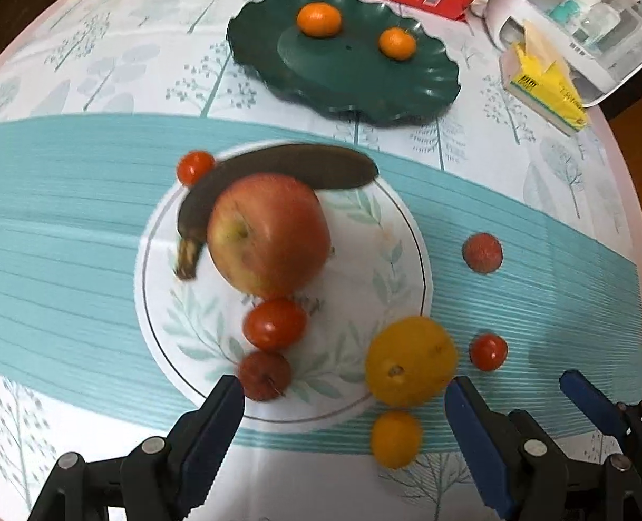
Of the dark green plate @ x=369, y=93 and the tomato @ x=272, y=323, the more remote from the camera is the dark green plate.
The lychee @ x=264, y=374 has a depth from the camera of 6.4 inches.
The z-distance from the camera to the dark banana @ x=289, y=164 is 8.1 inches.
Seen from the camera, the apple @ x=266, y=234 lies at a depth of 6.0 inches.
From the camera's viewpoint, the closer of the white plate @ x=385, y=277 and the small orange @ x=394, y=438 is the small orange.
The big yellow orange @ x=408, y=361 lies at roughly 6.3 inches from the camera.
